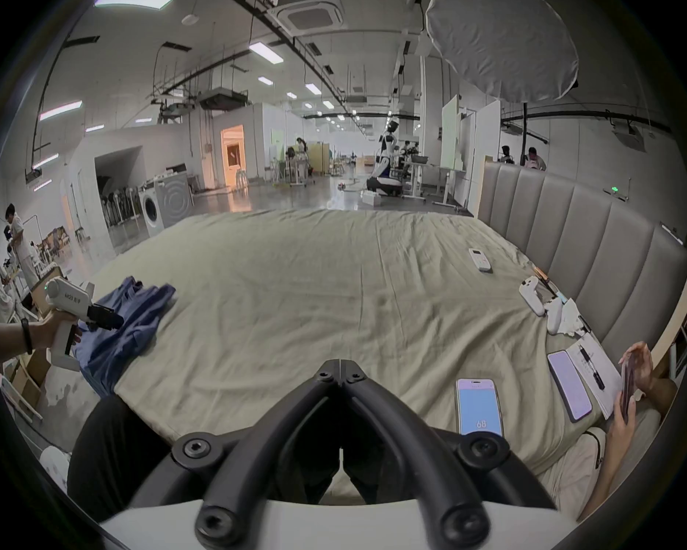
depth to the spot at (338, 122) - 603 cm
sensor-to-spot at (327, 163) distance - 640 cm
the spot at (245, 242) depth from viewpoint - 73 cm
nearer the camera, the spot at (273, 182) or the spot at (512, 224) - the spot at (512, 224)
